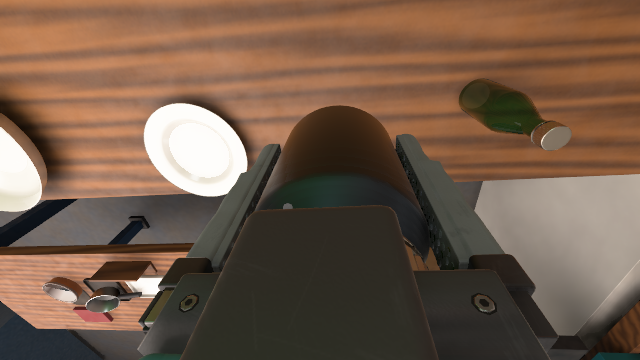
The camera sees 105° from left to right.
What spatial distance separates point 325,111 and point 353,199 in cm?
8.3

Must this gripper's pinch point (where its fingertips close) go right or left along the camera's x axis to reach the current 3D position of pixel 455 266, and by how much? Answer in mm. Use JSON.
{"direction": "right", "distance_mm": 31}

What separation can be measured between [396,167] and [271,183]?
0.05 metres

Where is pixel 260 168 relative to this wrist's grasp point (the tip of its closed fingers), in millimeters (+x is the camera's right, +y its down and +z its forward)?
(-45, 14, -30)

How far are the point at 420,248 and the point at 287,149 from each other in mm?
76

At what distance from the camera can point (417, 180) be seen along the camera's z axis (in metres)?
0.12

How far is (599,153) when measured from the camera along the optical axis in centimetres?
44.6

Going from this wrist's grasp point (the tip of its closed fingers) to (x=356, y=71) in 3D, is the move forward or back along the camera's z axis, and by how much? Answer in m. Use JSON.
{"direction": "forward", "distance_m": 0.233}

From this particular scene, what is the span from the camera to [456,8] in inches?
13.69

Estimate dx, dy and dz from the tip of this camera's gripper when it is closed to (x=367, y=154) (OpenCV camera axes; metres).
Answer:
(0.008, 0.010, -0.066)

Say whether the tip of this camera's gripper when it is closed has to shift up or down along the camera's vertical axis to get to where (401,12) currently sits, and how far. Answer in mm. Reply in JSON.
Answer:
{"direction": "up", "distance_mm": 220}

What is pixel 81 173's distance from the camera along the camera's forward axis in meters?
0.55

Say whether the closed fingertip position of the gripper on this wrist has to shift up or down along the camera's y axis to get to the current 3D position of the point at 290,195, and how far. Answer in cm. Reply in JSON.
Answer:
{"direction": "down", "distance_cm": 2.5}

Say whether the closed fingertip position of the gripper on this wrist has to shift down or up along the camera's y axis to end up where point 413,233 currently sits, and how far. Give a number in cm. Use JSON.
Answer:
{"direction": "down", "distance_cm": 3.9}

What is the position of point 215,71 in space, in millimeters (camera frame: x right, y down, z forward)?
(-175, -182, 414)

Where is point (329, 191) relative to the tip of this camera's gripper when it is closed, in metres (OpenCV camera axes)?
(-0.009, 0.024, -0.085)

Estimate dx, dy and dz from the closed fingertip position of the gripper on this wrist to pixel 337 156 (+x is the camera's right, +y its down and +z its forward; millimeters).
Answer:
(-5, 11, -72)

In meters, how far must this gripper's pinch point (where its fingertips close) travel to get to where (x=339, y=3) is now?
0.30

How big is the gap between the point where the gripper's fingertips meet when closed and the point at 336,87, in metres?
0.28

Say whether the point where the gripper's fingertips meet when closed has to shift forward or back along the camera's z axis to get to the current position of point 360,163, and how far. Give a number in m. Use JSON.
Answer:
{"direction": "back", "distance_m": 0.075}
